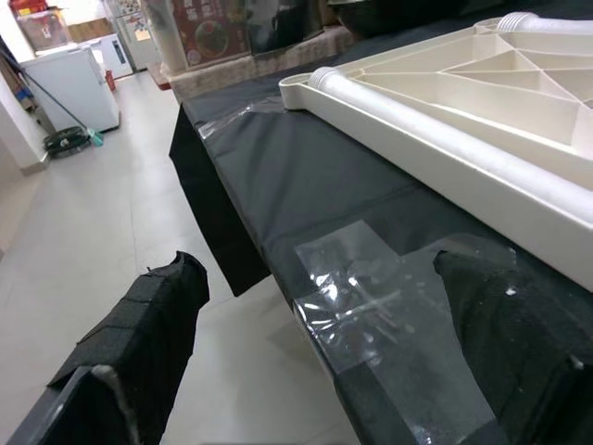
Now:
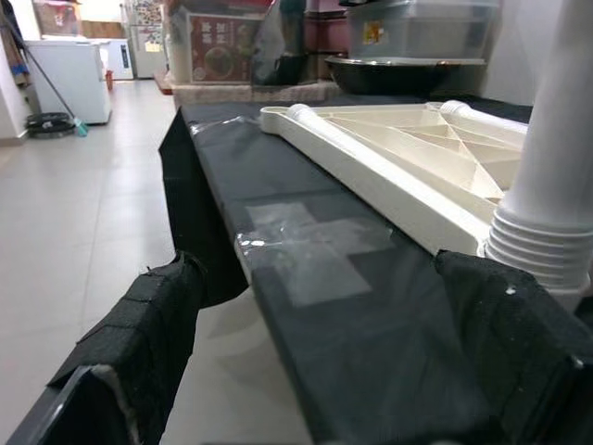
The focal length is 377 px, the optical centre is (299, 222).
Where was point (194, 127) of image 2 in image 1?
[202, 130]
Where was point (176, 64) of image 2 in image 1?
[166, 52]
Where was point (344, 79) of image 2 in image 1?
[353, 20]
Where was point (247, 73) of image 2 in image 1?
[245, 42]
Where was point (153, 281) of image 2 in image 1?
on the gripper
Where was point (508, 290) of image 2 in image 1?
on the gripper
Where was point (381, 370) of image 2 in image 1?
out of view
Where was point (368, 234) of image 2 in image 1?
hidden
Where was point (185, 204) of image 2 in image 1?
[215, 207]
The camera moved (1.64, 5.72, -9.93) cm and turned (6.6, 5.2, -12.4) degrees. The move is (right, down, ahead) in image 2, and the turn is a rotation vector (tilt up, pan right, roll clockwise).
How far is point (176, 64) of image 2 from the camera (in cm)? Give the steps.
Match in image 1: (166, 52)
Lens distortion: small
Corrected for the turn = (166, 52) rotated by (-6.6, -5.2, 12.4) degrees = (169, 70)
Disparity in x = 169 - 176 = -7 px, too small to triangulate
Estimated depth: about 107.9 cm
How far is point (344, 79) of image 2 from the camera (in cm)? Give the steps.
Match in image 1: (353, 20)
Lens distortion: small
Corrected for the turn = (353, 20) rotated by (-6.6, -5.2, 12.4) degrees = (352, 86)
Disparity in x = 352 - 344 = 8 px, too small to triangulate
Estimated depth: about 99.2 cm
